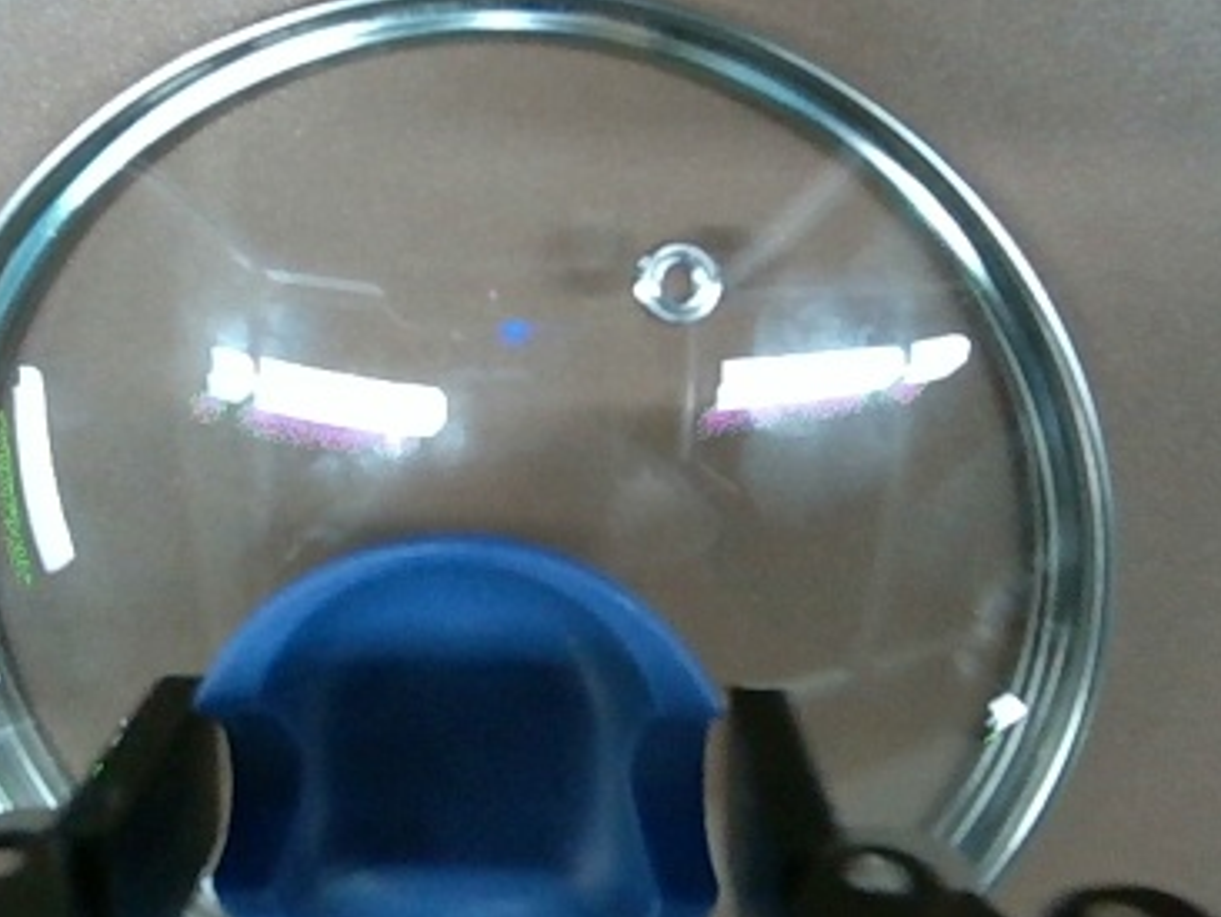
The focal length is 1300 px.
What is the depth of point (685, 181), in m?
0.178
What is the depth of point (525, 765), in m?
0.140
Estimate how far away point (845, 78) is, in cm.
17.4
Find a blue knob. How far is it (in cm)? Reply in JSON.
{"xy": [455, 821], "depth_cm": 14.2}
